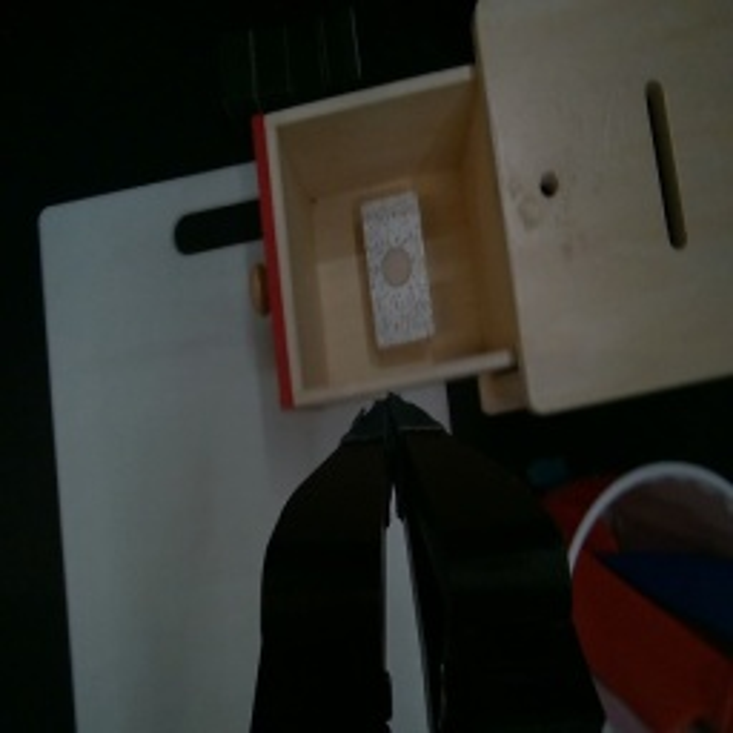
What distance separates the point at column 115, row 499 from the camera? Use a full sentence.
In this image, the depth of the point at column 115, row 499 is roughly 30.5cm.
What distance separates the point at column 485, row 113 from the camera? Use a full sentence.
In this image, the depth of the point at column 485, row 113 is roughly 21.6cm.
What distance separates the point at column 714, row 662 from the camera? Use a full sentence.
In this image, the depth of the point at column 714, row 662 is roughly 18.8cm.
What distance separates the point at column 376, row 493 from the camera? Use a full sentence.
In this image, the depth of the point at column 376, row 493 is roughly 8.8cm.
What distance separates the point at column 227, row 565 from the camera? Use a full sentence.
In this image, the depth of the point at column 227, row 565 is roughly 29.8cm.
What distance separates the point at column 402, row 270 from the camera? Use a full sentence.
In this image, the depth of the point at column 402, row 270 is roughly 28.6cm.
